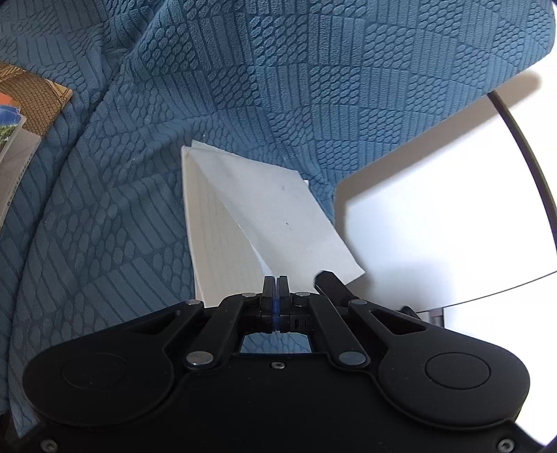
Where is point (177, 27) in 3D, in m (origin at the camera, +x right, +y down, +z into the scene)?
(-0.095, -0.184, 0.184)

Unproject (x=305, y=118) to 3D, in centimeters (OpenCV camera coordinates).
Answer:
(3.7, -12.6, 30.9)

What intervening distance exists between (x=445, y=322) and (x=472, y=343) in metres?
0.350

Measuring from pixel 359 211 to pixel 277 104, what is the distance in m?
0.290

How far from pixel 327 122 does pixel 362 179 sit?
0.217 m

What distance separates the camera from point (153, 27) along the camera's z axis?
0.591 feet

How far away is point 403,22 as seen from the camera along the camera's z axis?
188 mm

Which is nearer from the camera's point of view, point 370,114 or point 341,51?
point 341,51

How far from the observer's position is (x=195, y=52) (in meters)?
0.214

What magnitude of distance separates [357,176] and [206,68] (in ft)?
1.228

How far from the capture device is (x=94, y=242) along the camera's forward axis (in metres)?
0.154

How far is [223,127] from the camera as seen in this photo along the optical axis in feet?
0.950

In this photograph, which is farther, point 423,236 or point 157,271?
point 423,236

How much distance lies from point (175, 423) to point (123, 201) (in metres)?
0.186

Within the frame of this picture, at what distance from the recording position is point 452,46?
0.202 meters

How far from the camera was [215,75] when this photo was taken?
0.797 ft

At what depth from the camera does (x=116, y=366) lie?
48mm

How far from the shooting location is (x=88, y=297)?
138 millimetres

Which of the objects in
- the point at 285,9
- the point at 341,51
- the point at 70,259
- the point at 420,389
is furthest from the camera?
the point at 341,51

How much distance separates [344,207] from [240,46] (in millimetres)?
380

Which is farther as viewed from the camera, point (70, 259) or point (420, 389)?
point (70, 259)

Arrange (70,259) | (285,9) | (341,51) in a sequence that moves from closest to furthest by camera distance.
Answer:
(70,259)
(285,9)
(341,51)

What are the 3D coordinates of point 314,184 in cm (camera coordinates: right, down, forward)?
(5.8, -5.3, 39.7)
